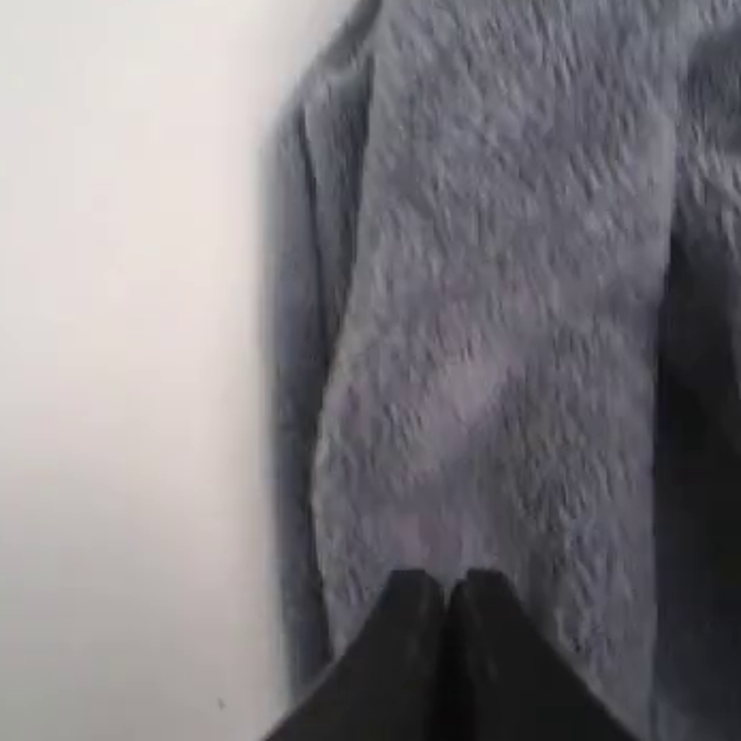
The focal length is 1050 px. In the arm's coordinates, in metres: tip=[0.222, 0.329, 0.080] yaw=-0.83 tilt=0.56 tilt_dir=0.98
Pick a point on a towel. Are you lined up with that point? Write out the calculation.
Towel: at (697, 306)
Spot straight below the gripper: (494, 661)
Offset right in the image ≈ 0.037 m
Offset up in the image ≈ 0.065 m
Image right, in the arm's axes = (cos(yaw), sin(yaw)) = (cos(-0.83), sin(-0.83)) = (0.675, -0.738)
Image up, in the arm's axes = (-sin(yaw), cos(yaw)) = (0.738, 0.675)
Move = offset right × image right + offset up × image up = 0.037 × (0.675, -0.738) + 0.065 × (0.738, 0.675) = (0.073, 0.017) m
New position = tip + move = (0.222, 0.329) + (0.073, 0.017) = (0.295, 0.346) m
Length of the move = √(0.073² + 0.017²) = 0.075 m
Lined up (within 0.02 m)? 0.075 ≥ 0.02, so no
